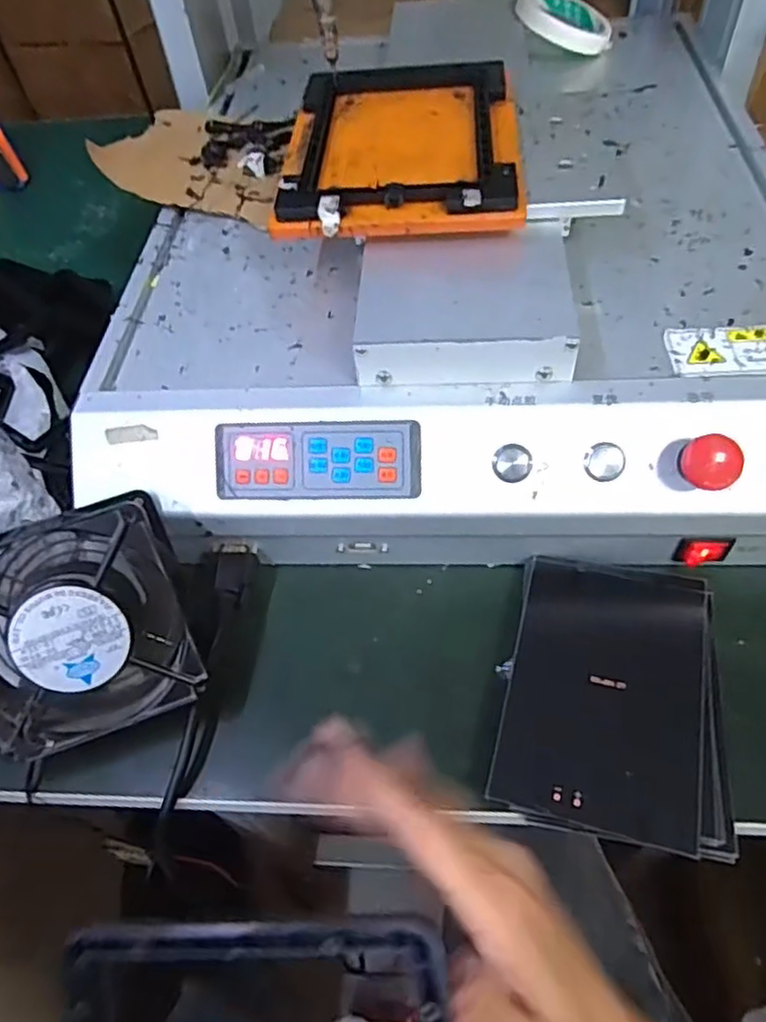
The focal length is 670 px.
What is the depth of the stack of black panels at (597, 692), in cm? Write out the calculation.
Opposite edges: (612, 567), (612, 839)
Actual span ≈ 15.2 cm
Apparent span = 839 - 567 = 272 px
Distance = focal length * actual span / apparent span = 670 * 15.2 / 272 = 37.4 cm
